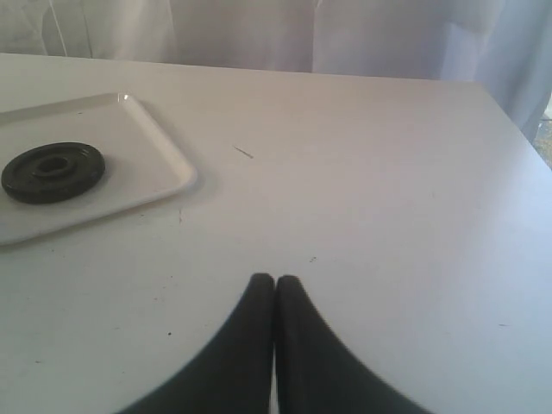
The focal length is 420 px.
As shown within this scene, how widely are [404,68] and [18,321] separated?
0.657 meters

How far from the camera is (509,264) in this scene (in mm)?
352

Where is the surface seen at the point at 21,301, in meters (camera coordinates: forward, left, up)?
(0.316, 0.187, -0.083)

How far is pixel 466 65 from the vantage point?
2.320 ft

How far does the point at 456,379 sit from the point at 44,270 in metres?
0.310

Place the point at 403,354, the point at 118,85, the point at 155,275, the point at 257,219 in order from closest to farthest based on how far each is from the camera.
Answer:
the point at 403,354 → the point at 155,275 → the point at 257,219 → the point at 118,85

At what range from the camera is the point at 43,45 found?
2.671 ft

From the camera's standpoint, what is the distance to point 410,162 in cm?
48.2

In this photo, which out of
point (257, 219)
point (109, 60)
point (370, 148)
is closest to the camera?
point (257, 219)

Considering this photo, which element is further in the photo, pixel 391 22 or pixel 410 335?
pixel 391 22

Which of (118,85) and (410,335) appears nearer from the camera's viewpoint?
(410,335)

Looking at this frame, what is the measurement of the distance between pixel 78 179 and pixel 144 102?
222 millimetres

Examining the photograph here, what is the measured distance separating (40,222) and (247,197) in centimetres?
18.9

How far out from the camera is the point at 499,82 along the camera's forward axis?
2.307 ft

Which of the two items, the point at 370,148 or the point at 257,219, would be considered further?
the point at 370,148

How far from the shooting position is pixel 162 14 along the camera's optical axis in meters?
0.740

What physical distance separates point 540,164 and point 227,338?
0.506m

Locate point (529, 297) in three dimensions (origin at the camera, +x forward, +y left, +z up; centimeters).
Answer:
(32.3, -19.1, -8.3)

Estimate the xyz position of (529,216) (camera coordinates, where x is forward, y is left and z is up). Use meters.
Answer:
(0.404, -0.239, -0.026)

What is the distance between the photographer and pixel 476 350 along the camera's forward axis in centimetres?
28.6

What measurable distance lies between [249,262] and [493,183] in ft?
0.911

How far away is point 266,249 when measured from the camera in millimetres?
363

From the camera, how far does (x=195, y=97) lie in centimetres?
62.8
